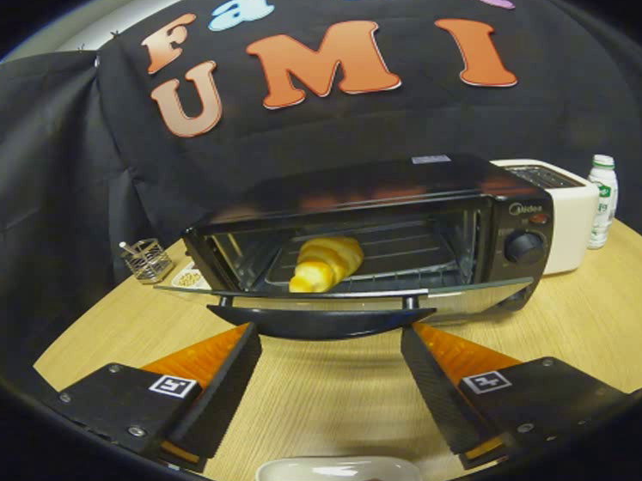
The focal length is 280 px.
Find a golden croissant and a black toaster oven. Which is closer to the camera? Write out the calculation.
Golden croissant: at (326, 262), depth: about 32.0 cm
Black toaster oven: at (504, 203), depth: about 19.7 cm
Depths: 19.7 < 32.0
Closer: black toaster oven
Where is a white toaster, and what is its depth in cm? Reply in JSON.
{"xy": [568, 212], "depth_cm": 26.3}
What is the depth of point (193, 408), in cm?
6.7
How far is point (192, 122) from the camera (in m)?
0.78
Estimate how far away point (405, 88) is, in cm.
60.9
